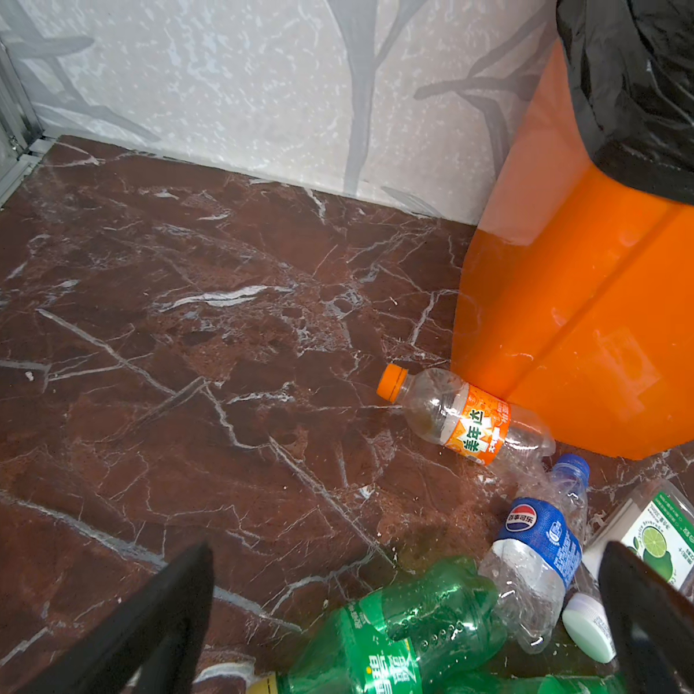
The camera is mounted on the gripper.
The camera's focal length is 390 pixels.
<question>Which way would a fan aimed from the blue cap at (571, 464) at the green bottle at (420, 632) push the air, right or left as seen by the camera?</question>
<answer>left</answer>
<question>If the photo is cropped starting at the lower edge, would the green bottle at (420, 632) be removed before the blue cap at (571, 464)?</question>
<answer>yes</answer>
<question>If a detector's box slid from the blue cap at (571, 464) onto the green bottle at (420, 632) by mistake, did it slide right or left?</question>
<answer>left</answer>
